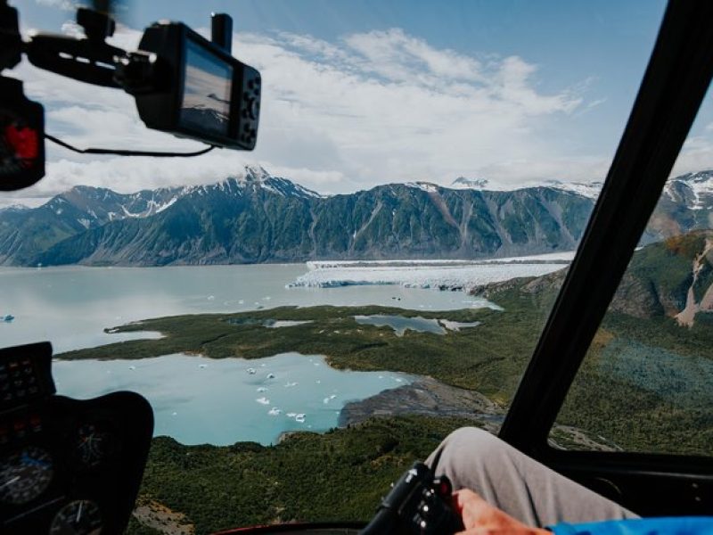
(1) How wide is the camera near 193,87 from the gripper's point of view?
Solution: 12.3 centimetres.
(2) Tell me the width of the black cable near 127,152 in the real world.
Solution: 0.4 centimetres.
(3) Depth to the black cable near 127,152, please.
Solution: 65.6 centimetres.
(4) What would you say the width of the cockpit dial near 93,445 is?
Solution: 5.7 centimetres.
(5) What's the camera depth reading for the cockpit dial near 93,445?
Solution: 84.1 centimetres.
